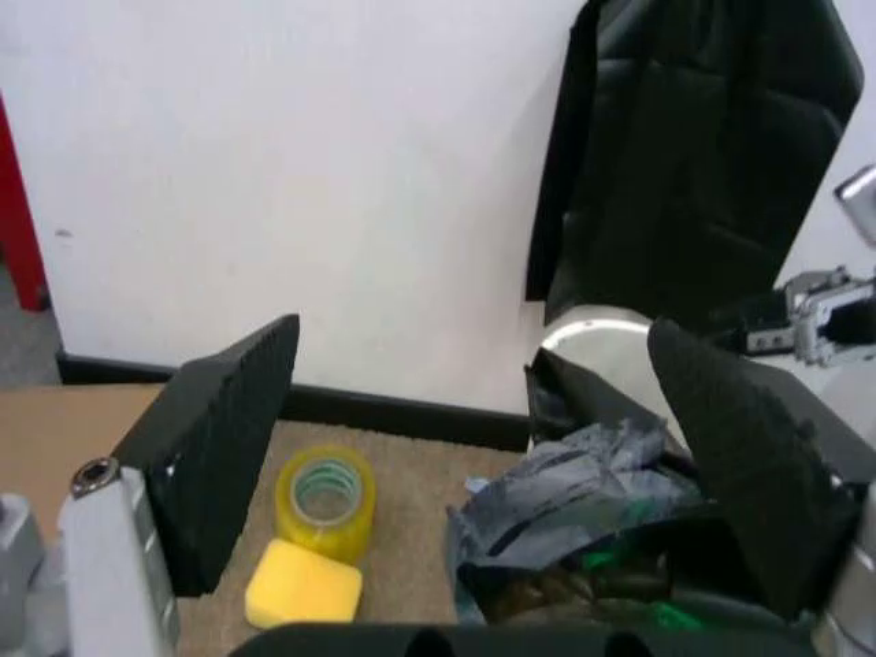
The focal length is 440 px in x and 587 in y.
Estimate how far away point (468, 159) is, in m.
0.55
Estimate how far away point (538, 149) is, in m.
0.55
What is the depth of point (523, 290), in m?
0.62
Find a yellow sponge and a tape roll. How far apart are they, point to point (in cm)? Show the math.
Yellow sponge: at (296, 585), depth ≈ 47.5 cm
Tape roll: at (323, 492), depth ≈ 58.8 cm
Gap in the image plane ≈ 4.5 cm
Depth gap = 58.8 - 47.5 = 11.3 cm
Total distance = √(gap in the image plane² + depth gap²) = √(4.5² + 11.3²) = 12.2 cm
